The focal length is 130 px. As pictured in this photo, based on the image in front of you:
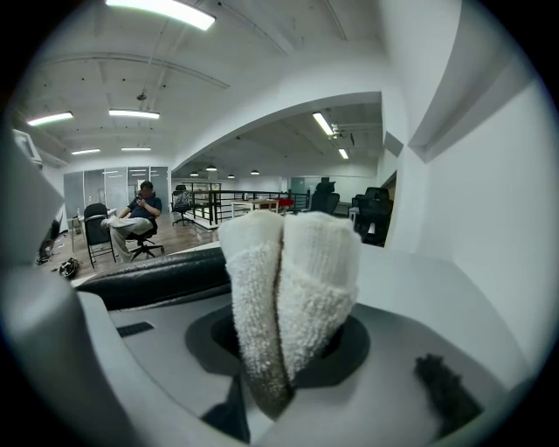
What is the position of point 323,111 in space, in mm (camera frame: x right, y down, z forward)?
(1003, -2681, 2457)

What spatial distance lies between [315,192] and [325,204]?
0.285 meters

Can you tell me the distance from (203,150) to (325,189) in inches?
131.71

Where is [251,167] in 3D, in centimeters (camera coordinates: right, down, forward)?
(-127.1, -244.7, 524.9)

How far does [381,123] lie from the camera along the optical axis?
212.3 cm

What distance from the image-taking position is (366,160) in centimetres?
435.8

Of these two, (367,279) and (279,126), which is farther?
(279,126)

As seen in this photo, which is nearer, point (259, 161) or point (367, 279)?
point (367, 279)

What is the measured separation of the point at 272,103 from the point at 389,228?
224.1 cm

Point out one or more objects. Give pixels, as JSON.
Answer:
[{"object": "backpack", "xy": [149, 278]}, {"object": "cloth", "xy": [293, 289]}]

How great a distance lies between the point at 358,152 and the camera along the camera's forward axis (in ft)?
14.567

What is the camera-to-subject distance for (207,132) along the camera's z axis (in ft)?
8.702

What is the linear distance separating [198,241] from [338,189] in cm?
522.3

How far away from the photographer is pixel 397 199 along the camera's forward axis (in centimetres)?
98.4

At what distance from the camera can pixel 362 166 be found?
4.506 metres

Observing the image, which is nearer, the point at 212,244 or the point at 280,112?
the point at 212,244

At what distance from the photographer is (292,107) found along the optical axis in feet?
4.567

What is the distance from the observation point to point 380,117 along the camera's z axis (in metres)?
2.176
